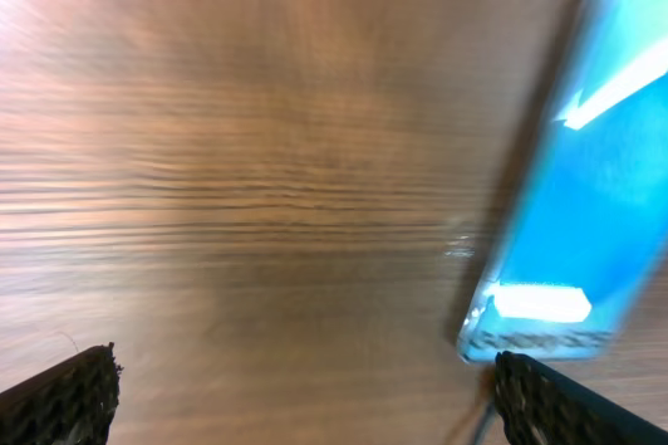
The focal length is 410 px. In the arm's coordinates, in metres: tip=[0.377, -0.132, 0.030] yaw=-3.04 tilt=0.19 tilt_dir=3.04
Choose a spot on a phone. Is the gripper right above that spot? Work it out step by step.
Phone: pixel (600, 201)
Where the gripper would land: (287, 270)
Gap right in the picture ≈ 0.103 m
Gap up in the picture ≈ 0.021 m
Picture right, in the arm's axes = (cos(yaw), sin(yaw)) = (cos(-3.04), sin(-3.04)) = (-0.995, -0.101)
Picture up, in the arm's axes = (-sin(yaw), cos(yaw)) = (0.101, -0.995)
Move = gap right * picture right + gap up * picture up = 0.103 * (-0.995, -0.101) + 0.021 * (0.101, -0.995) = (-0.100, -0.031) m
New position = tip + move = (0.377, -0.132) + (-0.100, -0.031) = (0.277, -0.163) m
Distance to move = sqrt((-0.100)^2 + (-0.031)^2) = 0.105 m
Lined up (within 0.02 m)? 0.105 >= 0.02, so no
